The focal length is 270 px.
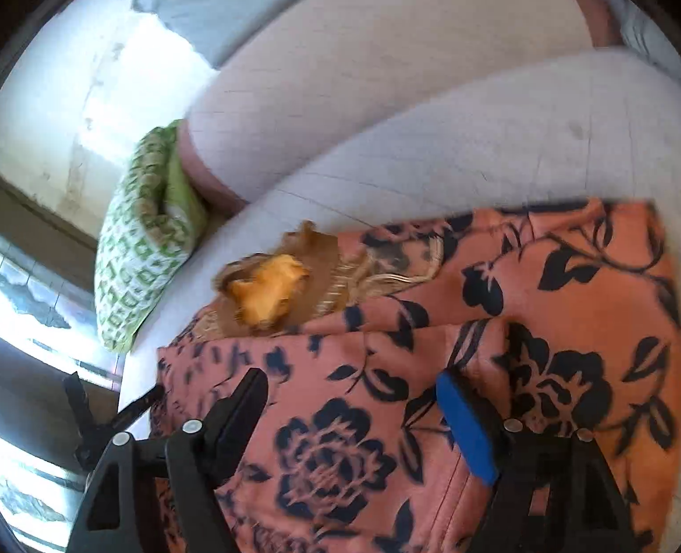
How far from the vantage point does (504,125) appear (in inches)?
6.35

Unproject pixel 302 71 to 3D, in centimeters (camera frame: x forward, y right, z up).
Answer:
(28.4, -5.3, 27.4)

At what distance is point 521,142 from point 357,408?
20.2cm

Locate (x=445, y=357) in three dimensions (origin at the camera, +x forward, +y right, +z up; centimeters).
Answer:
(11.0, 4.6, -3.5)

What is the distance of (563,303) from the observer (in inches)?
3.32

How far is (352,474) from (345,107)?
376 mm

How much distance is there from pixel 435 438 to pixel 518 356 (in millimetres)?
50

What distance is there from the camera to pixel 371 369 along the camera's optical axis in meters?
0.13

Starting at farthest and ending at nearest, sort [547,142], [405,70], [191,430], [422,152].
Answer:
[405,70] > [422,152] > [547,142] > [191,430]

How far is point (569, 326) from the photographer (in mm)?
79

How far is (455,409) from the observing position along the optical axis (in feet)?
0.28

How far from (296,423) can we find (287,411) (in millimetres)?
10

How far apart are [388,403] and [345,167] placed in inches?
9.20

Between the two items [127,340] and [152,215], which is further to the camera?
[127,340]

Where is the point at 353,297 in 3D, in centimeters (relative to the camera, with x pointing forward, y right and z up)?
(16.2, 0.8, -1.2)

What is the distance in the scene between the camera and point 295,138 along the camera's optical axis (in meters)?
0.35

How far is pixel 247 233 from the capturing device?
1.189 feet

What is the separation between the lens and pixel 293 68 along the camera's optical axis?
28.4 cm

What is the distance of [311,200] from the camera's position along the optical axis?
282 mm

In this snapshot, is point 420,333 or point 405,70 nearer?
point 420,333

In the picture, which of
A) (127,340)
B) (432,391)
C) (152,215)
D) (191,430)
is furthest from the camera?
(127,340)

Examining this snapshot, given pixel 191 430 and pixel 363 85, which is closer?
pixel 191 430

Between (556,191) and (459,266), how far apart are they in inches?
3.14
